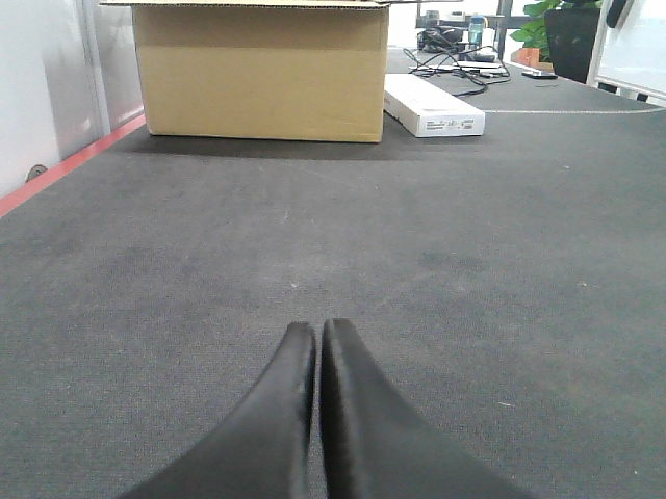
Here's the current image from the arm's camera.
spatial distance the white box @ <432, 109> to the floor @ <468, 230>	20.2 in
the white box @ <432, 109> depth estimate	42.0 in
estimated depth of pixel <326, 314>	17.5 in
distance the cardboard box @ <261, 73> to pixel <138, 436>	29.5 in
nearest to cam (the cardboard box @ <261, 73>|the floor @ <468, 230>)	The floor
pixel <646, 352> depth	15.8 in
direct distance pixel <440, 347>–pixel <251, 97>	27.4 in
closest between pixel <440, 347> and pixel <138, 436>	Pixel <138, 436>
